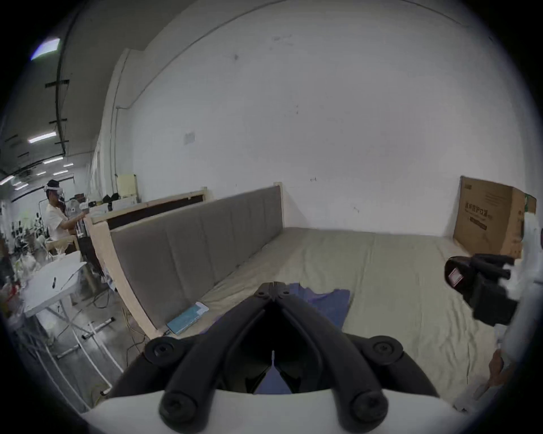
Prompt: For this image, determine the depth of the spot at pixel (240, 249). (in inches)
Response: 31.5

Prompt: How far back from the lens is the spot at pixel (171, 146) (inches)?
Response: 68.7

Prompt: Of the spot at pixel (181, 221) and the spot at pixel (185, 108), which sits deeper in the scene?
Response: spot at pixel (185, 108)

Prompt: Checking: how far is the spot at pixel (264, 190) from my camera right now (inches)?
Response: 39.8

